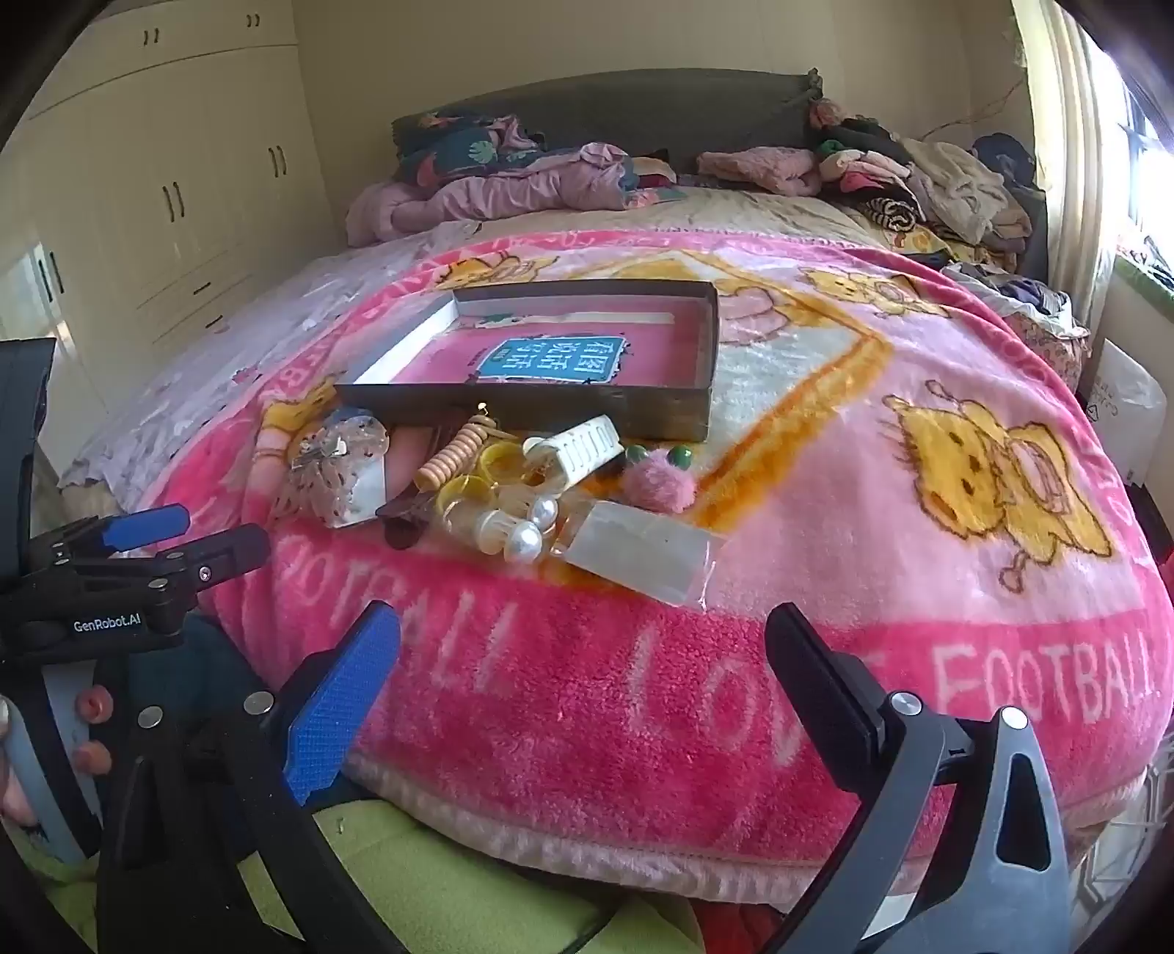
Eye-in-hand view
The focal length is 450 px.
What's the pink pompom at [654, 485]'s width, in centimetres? Roughly 3.6 centimetres
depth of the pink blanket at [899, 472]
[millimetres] Roughly 238 millimetres
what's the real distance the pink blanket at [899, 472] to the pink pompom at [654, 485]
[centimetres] Roughly 16.6 centimetres
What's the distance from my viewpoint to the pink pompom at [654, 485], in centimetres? Roughly 23.5 centimetres
